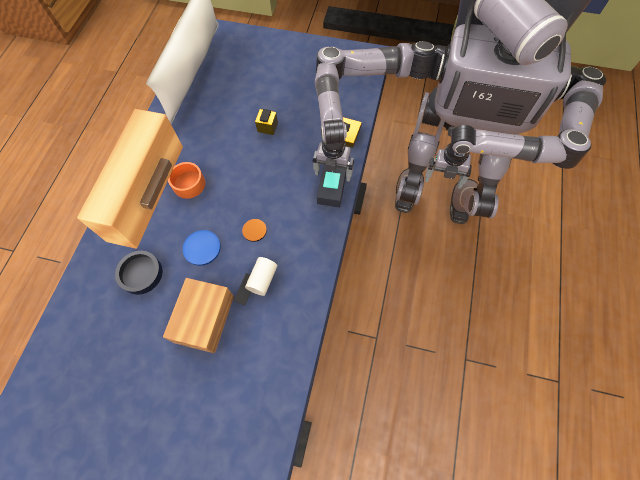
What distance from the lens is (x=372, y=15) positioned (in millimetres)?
2796

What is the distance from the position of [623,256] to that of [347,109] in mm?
1650

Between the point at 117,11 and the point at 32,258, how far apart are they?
187.6 centimetres

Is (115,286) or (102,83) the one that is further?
(102,83)

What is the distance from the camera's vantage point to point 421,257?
2.144 metres

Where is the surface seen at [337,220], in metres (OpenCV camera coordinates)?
(0.059, -0.065, 1.394)

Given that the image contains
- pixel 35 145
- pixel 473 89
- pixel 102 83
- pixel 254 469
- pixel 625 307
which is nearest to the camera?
pixel 254 469

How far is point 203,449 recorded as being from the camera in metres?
1.125

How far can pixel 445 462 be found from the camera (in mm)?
1768

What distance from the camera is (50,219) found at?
7.490 feet

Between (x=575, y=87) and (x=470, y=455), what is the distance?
4.867 ft

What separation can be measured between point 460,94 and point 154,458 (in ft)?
4.539

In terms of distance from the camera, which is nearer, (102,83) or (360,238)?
(360,238)

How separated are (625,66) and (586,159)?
0.712 metres

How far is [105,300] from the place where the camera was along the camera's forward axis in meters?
1.300

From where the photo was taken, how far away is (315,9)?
2904 mm

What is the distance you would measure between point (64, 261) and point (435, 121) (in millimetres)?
1972

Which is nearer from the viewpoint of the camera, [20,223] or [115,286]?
[115,286]

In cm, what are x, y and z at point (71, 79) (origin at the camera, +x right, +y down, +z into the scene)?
(-161.3, -104.2, 269.3)

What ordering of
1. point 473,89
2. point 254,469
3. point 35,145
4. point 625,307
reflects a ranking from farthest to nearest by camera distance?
point 35,145, point 625,307, point 473,89, point 254,469

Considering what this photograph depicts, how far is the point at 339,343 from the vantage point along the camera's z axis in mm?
1978

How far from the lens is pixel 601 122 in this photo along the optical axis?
8.071 feet

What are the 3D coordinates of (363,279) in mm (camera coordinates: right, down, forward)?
(221, 200, 2103)
